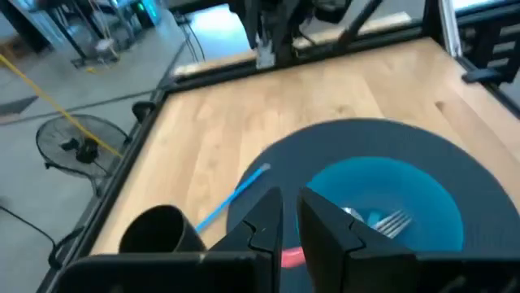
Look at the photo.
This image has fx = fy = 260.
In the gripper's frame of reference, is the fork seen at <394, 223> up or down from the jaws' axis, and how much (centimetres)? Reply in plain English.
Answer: In the wrist camera image, the vertical offset of the fork seen at <394, 223> from the gripper's pointing line is 15 centimetres down.
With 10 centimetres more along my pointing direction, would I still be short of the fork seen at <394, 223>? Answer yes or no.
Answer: Yes.
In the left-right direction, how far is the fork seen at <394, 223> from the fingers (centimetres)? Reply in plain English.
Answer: The left/right displacement of the fork seen at <394, 223> relative to the tool tip is 16 centimetres right.
